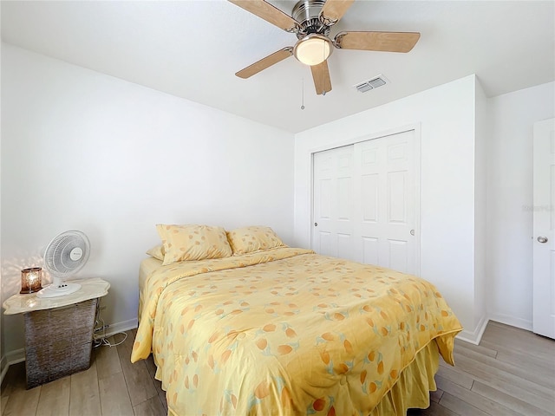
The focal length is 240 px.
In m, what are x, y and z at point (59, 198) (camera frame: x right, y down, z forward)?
(-1.88, -0.09, 2.02)

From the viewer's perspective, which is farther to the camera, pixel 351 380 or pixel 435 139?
pixel 435 139

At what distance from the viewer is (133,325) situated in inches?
93.9

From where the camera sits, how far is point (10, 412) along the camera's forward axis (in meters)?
1.36

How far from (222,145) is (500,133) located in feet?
10.6

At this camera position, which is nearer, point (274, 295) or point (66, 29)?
point (274, 295)

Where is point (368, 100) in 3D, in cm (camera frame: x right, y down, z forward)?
(107, -125, 274)

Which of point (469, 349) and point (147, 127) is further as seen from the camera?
point (147, 127)

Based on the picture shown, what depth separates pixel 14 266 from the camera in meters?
1.84

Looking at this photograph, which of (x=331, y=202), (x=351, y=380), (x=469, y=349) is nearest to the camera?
(x=351, y=380)

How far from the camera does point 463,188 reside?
2.26m

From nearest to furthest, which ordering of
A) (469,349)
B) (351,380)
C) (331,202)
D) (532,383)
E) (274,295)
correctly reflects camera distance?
(351,380)
(274,295)
(532,383)
(469,349)
(331,202)

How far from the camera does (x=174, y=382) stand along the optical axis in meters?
1.16

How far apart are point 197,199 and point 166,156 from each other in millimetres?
583

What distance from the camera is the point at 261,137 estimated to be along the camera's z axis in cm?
347

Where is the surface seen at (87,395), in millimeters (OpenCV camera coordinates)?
(-1221, 1204, 1508)

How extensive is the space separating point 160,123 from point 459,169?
309 cm

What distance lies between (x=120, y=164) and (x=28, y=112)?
711mm

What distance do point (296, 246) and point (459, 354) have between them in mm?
2346

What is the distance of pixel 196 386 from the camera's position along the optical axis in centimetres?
99

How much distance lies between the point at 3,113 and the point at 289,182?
310 centimetres

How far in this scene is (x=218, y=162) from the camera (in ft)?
9.87

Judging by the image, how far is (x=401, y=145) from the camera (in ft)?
9.02
